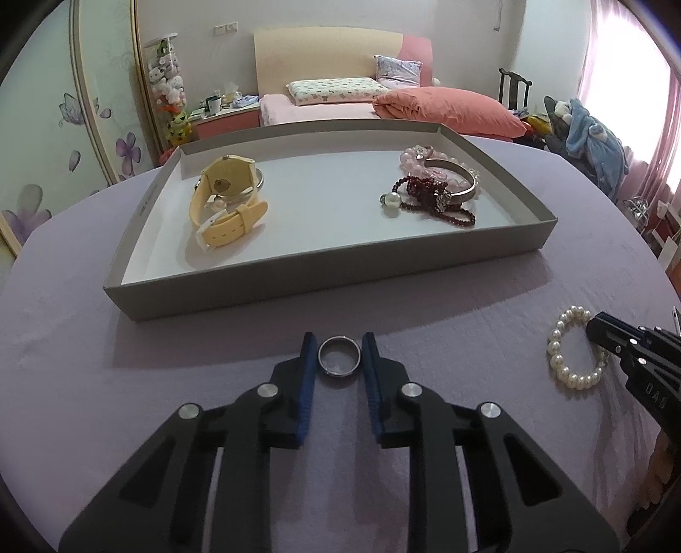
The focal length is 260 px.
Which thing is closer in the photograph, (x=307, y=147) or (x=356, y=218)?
(x=356, y=218)

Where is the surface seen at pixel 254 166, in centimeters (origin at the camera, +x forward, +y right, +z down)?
(19.0, -6.9, -8.9)

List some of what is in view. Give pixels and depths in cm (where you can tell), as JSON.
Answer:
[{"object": "grey tray", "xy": [323, 279], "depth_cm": 14.0}, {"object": "silver ring", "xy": [339, 362]}, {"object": "bed", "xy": [362, 101], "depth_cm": 145.0}, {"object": "silver bangle", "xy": [458, 179]}, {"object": "loose pearl", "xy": [392, 199], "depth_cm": 19.7}, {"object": "yellow watch", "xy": [225, 204]}]

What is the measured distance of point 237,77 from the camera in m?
1.419

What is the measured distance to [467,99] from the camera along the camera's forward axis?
94.4 centimetres

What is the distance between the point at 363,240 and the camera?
17.7 cm

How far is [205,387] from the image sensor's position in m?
0.112

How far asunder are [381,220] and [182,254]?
150mm

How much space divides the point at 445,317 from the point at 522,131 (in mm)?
1473

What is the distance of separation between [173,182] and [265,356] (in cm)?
21.3

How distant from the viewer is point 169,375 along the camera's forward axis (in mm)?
113

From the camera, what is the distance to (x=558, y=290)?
0.155 meters

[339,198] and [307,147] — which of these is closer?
[339,198]

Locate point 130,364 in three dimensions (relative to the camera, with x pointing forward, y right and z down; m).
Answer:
(0.113, -0.126, 0.053)

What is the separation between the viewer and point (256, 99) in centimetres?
148.7

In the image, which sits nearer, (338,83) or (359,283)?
(359,283)

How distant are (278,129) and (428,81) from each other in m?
2.299

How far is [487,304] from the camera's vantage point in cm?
14.7
